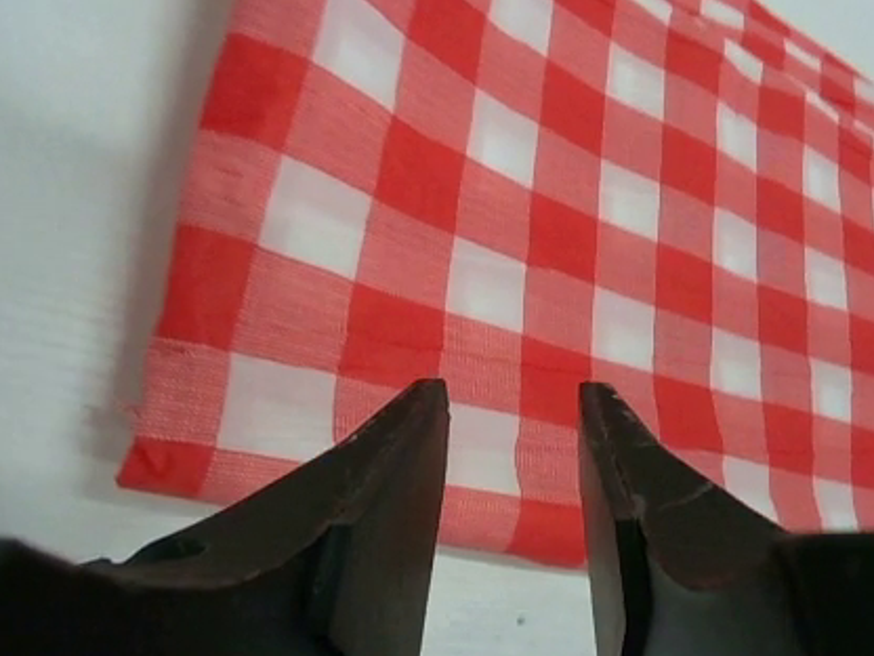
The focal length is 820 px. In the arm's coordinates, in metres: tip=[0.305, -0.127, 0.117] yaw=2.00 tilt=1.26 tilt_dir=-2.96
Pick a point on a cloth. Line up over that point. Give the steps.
Cloth: at (515, 160)
Spot straight below the gripper: (297, 459)
Offset right in the picture ≈ 0.063 m
Offset up in the picture ≈ 0.107 m
Picture right, in the arm's axes = (cos(yaw), sin(yaw)) = (cos(2.00), sin(2.00)) = (-0.416, 0.909)
Picture up, in the arm's axes = (-sin(yaw), cos(yaw)) = (-0.909, -0.416)
Move = offset right × picture right + offset up × picture up = 0.063 × (-0.416, 0.909) + 0.107 × (-0.909, -0.416) = (-0.123, 0.013) m
Goal = tip + move = (0.305, -0.127) + (-0.123, 0.013) = (0.182, -0.114) m
Distance to move = √((-0.123)² + 0.013²) = 0.124 m
Lined up before the move (within 0.02 m)? 0.124 ≥ 0.02, so no
